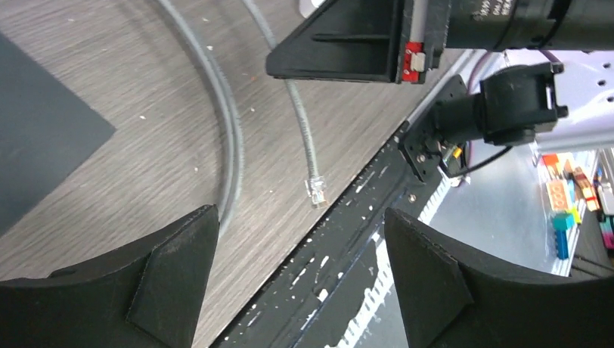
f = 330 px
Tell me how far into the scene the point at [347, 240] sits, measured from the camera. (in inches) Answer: 14.0in or so.
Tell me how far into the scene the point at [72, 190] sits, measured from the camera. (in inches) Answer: 8.5in or so.
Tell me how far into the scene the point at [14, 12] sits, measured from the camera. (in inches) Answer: 8.1in or so.
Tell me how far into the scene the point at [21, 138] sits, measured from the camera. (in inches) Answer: 7.2in or so.
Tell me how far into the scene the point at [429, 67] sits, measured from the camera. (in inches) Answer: 6.5in or so.
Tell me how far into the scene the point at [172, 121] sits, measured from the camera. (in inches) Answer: 10.1in or so.
